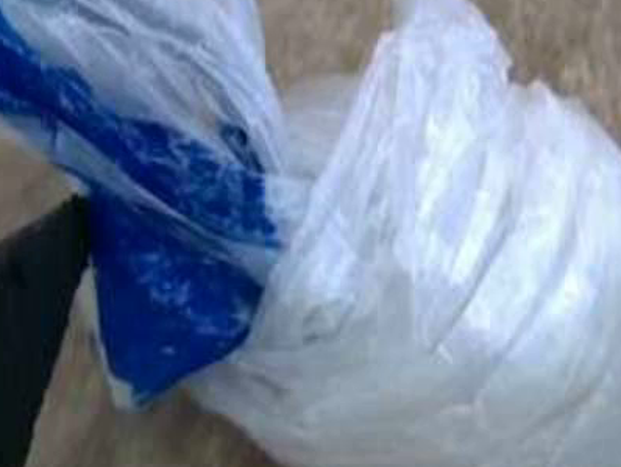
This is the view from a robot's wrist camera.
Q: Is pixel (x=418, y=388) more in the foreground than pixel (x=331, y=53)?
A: Yes
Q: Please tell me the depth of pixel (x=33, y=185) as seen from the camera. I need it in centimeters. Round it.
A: 16 cm
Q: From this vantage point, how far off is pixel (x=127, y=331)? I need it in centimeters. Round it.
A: 12 cm
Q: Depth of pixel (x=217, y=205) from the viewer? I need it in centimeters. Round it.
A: 11 cm
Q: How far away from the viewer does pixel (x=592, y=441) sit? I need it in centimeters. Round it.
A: 10 cm
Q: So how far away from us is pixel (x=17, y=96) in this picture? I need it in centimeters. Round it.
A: 11 cm
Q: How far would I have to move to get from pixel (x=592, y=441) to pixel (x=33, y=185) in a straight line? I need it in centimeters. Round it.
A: 12 cm
